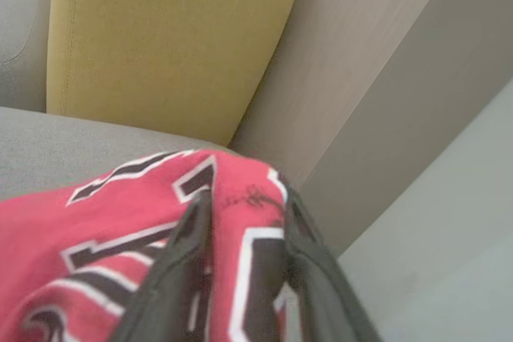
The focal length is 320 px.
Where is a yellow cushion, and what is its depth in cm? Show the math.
Location: (170, 19)
Edges: (50, 13), (283, 32)
Size in the image = √((283 − 50)² + (32 − 13)²) = 234 px
Actual size ≈ 30.8 cm
Depth = focal length × actual size / size in the image = 320 × 30.8 / 234 = 42.1 cm
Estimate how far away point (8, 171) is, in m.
0.267
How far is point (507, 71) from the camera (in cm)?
40.4
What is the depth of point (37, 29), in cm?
55.9
